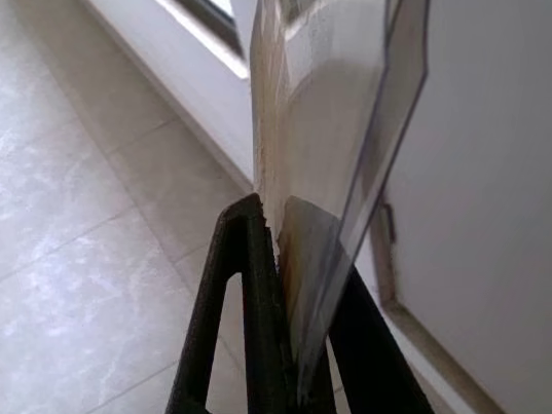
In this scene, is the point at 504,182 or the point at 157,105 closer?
the point at 504,182

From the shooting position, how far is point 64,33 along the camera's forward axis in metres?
2.72

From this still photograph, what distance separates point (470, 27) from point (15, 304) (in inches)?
59.38

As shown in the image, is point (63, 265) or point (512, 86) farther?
point (63, 265)

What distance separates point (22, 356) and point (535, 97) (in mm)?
1448

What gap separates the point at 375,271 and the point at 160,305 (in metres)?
0.69

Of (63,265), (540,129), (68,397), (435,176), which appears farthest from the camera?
(63,265)

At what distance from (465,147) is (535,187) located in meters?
0.11

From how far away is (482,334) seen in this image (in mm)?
1086

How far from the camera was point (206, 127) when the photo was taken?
6.460ft

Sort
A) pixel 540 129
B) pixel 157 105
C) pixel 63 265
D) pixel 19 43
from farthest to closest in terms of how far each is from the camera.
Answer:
1. pixel 19 43
2. pixel 157 105
3. pixel 63 265
4. pixel 540 129

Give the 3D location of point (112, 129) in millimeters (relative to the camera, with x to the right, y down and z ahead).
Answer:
(-560, -261, 2232)

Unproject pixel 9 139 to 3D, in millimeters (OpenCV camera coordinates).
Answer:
(-968, -247, 2347)

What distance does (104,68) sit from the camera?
2475 millimetres

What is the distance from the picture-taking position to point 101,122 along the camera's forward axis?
2.27 meters

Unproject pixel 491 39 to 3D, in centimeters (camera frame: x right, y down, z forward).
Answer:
(21.1, -16.6, 69.3)

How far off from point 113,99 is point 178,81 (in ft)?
1.47

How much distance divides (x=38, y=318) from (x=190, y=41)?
0.84 metres

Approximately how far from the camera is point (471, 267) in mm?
994

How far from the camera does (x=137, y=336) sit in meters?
1.65

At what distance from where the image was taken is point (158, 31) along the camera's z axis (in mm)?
1879

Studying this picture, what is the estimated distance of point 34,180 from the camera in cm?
215.7

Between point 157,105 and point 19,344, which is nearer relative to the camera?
point 19,344
